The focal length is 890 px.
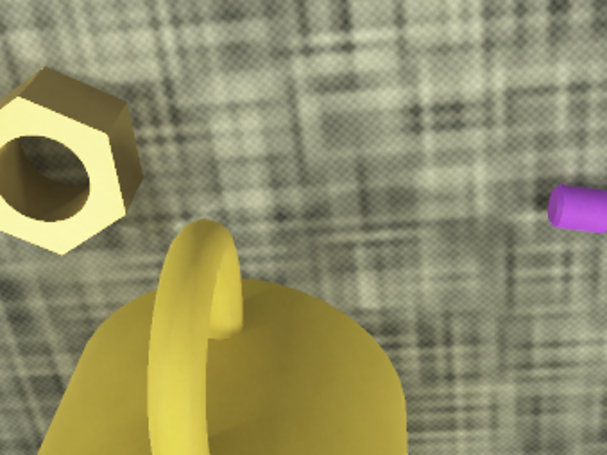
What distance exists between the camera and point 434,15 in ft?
0.586

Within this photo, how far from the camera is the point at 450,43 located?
0.595ft

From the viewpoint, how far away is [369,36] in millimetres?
182

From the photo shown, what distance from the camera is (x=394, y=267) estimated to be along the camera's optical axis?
0.690ft

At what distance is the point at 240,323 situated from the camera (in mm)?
197

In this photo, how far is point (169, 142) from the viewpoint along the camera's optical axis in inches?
7.77

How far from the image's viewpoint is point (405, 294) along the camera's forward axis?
21.4 centimetres

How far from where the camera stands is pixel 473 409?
23.1cm

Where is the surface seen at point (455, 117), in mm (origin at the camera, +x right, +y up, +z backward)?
(33, 24, -190)
